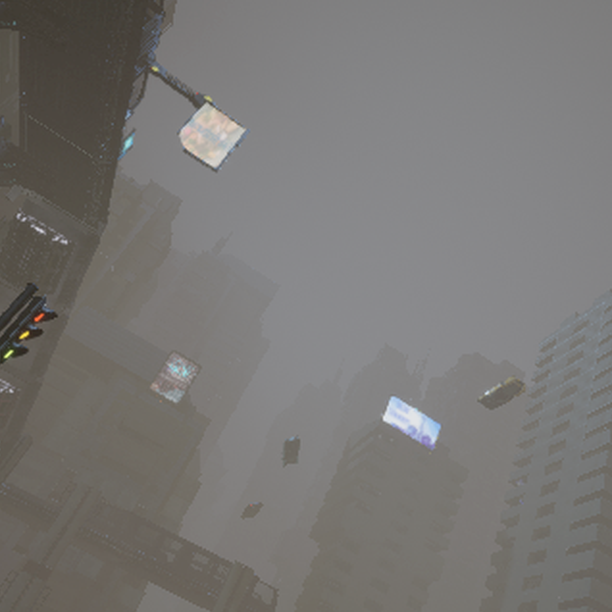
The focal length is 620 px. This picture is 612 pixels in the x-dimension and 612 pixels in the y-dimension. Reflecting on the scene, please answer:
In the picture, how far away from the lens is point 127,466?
238 ft

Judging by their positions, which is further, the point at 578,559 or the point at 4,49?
the point at 578,559

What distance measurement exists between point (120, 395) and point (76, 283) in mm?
35669

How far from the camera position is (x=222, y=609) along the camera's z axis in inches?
2160

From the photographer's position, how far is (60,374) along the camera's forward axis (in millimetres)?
80299

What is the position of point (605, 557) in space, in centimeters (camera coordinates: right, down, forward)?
(2959, 2489, 5536)

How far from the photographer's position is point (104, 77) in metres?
34.0

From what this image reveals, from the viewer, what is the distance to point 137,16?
31746mm

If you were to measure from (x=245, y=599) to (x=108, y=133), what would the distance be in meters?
44.2

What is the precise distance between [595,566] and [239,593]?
34.7 meters

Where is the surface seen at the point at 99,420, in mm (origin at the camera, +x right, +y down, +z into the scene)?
(-24859, 14611, 75070)

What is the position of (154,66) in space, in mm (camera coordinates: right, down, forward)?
(-7549, -11662, 35070)

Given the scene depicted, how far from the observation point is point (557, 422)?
75.4m

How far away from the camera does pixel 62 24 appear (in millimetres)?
31910

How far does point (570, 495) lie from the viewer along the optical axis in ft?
210

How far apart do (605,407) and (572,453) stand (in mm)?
6578

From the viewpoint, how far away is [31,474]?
71.4 metres

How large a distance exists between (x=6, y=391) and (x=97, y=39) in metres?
28.4

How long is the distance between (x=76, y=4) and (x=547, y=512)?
63842mm
